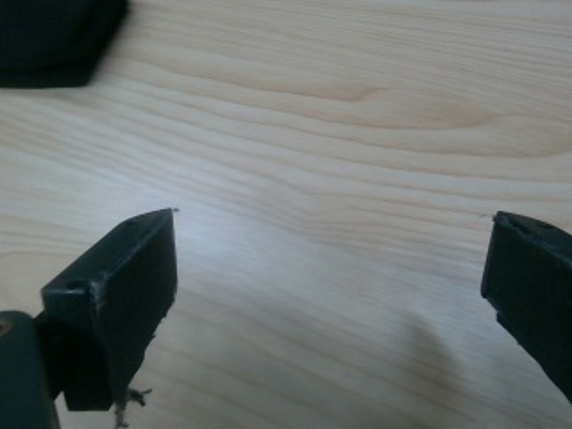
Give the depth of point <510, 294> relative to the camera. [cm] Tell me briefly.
Point <510, 294> appears at a camera distance of 8.5 centimeters.
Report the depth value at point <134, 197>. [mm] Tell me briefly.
The distance from the camera to point <134, 197> is 147 millimeters.
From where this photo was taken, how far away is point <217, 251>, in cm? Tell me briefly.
From the viewpoint of this photo, point <217, 251> is 13.4 centimeters away.
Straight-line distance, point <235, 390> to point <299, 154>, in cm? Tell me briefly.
Taking depth into account, point <235, 390> and point <299, 154> are 9.0 centimeters apart.
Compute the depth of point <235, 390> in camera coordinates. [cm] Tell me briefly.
Point <235, 390> lies at roughly 10.9 centimeters from the camera.
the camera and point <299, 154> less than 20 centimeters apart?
yes
